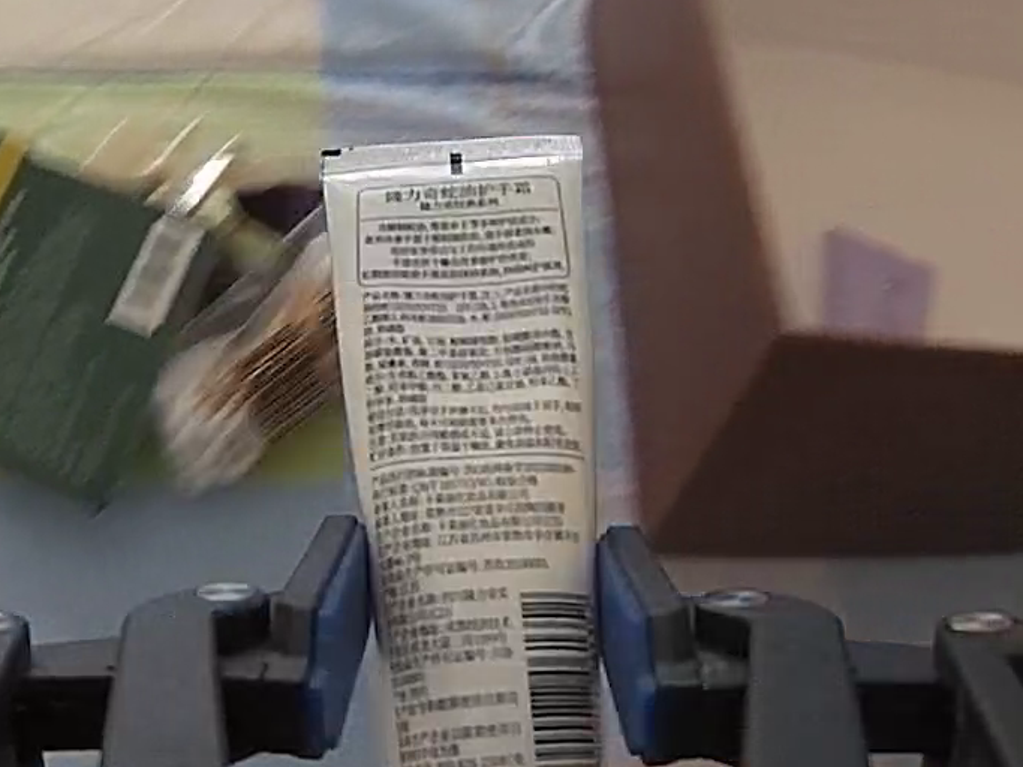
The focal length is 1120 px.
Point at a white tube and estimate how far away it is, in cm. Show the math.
Location: (472, 429)
Opposite edges: (359, 500), (596, 491)
Apparent span = √((596 - 359)² + (500 - 491)²) = 237 px
Physical span ≈ 2.9 cm
Distance = focal length × physical span / apparent span = 1120 × 2.9 / 237 = 13.7 cm
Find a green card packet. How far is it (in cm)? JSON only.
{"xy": [0, 316], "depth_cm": 29.2}
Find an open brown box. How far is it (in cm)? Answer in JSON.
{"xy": [1005, 459], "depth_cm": 27.8}
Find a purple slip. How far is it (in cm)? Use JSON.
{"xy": [878, 282], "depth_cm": 38.5}
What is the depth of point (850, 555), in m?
0.33
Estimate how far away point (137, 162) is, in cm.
32.8
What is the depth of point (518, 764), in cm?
13.3
